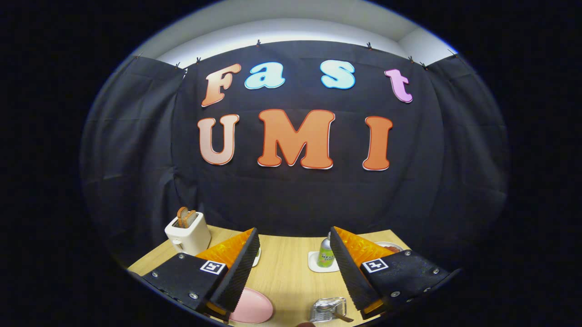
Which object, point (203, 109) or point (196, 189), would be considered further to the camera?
point (196, 189)

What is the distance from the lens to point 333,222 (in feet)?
2.43

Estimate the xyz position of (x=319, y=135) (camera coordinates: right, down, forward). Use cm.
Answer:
(11.3, -17.8, 65.8)

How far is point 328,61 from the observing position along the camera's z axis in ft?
1.98

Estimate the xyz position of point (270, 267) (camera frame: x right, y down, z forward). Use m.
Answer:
(-0.090, 0.416, 0.433)

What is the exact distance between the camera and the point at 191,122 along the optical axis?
2.433ft

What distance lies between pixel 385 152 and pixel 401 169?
15.1cm

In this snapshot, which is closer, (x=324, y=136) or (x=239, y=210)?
(x=324, y=136)

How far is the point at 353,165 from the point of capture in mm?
670

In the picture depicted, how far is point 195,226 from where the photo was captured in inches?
16.66

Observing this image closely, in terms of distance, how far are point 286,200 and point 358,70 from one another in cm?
91.0

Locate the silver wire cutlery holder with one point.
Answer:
(328, 309)

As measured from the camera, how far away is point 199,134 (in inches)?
29.36

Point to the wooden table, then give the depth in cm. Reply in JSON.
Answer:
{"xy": [291, 268], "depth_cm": 43.2}

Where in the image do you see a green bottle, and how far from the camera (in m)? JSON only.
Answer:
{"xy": [325, 254], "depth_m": 0.396}

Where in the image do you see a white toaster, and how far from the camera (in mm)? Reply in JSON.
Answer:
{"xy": [187, 234], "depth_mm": 362}

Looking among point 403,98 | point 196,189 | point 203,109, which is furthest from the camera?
point 196,189

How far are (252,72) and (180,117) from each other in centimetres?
60.1

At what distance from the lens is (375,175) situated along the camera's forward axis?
66.6 cm

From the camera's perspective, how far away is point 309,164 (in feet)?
2.27

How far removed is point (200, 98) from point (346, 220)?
1.22 metres

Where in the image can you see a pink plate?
(252,308)

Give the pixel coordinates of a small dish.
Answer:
(390, 247)
